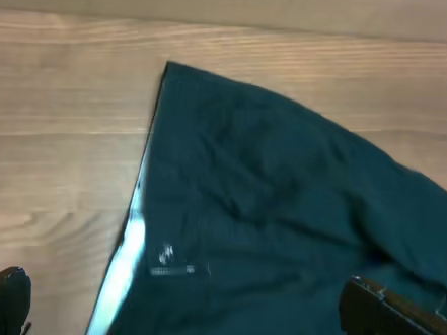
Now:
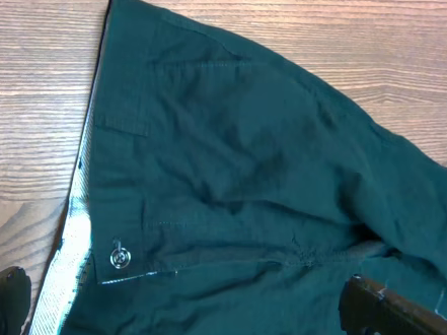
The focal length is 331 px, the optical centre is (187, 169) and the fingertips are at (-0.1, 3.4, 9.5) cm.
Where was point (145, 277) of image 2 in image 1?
[185, 275]
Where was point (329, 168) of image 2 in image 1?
[340, 194]
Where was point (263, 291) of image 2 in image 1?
[282, 297]
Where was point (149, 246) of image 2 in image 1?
[189, 249]
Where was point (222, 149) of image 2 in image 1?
[249, 177]
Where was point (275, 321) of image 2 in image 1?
[293, 323]
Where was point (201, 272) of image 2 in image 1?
[229, 274]
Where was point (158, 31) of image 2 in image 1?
[200, 88]
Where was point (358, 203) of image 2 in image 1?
[368, 226]
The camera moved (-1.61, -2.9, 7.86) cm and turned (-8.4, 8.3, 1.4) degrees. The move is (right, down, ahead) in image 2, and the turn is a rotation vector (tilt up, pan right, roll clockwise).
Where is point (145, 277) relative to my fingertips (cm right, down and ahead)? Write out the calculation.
In image 1: (185, 275)
Lens distortion: small
Without the rotation = (185, 275) rotated by (8.4, -8.3, -1.4) degrees = (139, 225)
Disparity in y = 225 - 277 = -52 px
Pixels from centre = 225 - 169 = 56 px
Depth = (focal length × move down - pixels from centre × move ahead) / disparity = (331 × (-2.9) - 56 × 7.86) / (-52) = (-959.9 - 440.16) / (-52) = -1400.06 / (-52) = 26.9 cm
Right of the camera = (x - centre x) × depth / focal length = (145 - 187) × 26.9 / 331 = -3.4 cm
Down from the camera = (y - centre y) × depth / focal length = (277 - 169) × 26.9 / 331 = 8.8 cm
From the fingertips = (right, down, depth) - fingertips = (-3.4, 8.8, 26.9) - (-0.1, 3.4, 9.5) = (-3.3, 5.4, 17.4) cm
Is that point where the fingertips would close? no
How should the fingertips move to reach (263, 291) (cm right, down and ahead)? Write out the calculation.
In image 1: (282, 297)
Lens distortion: small
Without the rotation = (282, 297) rotated by (8.4, -8.3, -1.4) degrees = (231, 239)
Disparity in y = 239 - 291 = -52 px
Pixels from centre = 239 - 169 = 70 px
Depth = (focal length × move down - pixels from centre × move ahead) / disparity = (331 × (-2.9) - 70 × 7.86) / (-52) = (-959.9 - 550.2) / (-52) = -1510.1 / (-52) = 29.0 cm
Right of the camera = (x - centre x) × depth / focal length = (263 - 187) × 29.0 / 331 = 6.7 cm
Down from the camera = (y - centre y) × depth / focal length = (291 - 169) × 29.0 / 331 = 10.7 cm
From the fingertips = (right, down, depth) - fingertips = (6.7, 10.7, 29.0) - (-0.1, 3.4, 9.5) = (6.8, 7.3, 19.5) cm
Is that point where the fingertips would close? no
